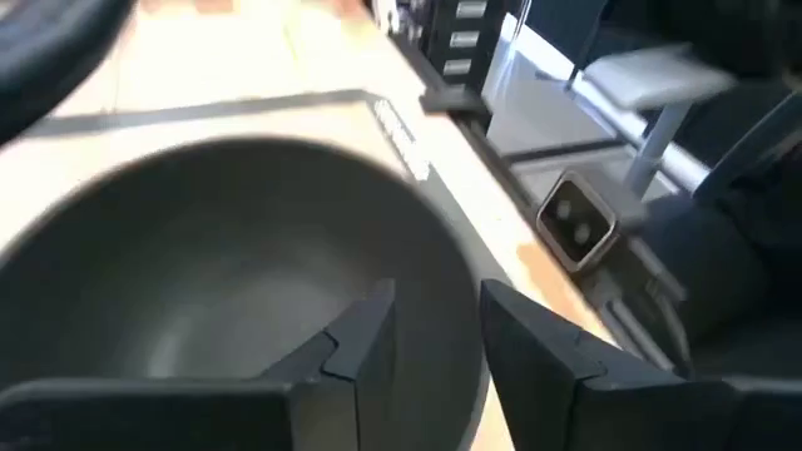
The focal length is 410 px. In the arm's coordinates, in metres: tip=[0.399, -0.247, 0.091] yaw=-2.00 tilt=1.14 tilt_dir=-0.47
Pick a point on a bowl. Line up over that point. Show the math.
Bowl: pixel (189, 276)
Going straight down, the gripper lands at: (415, 399)
Gap right in the image ≈ -0.104 m
Gap up in the image ≈ 0.051 m
Image right, in the arm's axes = (cos(yaw), sin(yaw)) = (cos(-2.00), sin(-2.00)) = (-0.416, -0.909)
Image up, in the arm's axes = (-sin(yaw), cos(yaw)) = (0.909, -0.416)
Move = gap right × image right + gap up × image up = -0.104 × (-0.416, -0.909) + 0.051 × (0.909, -0.416) = (0.090, 0.073) m
Target = tip + move = (0.399, -0.247) + (0.090, 0.073) = (0.489, -0.174) m
Distance to move = √(0.090² + 0.073²) = 0.116 m
Already lined up (within 0.02 m)? 0.116 ≥ 0.02, so no
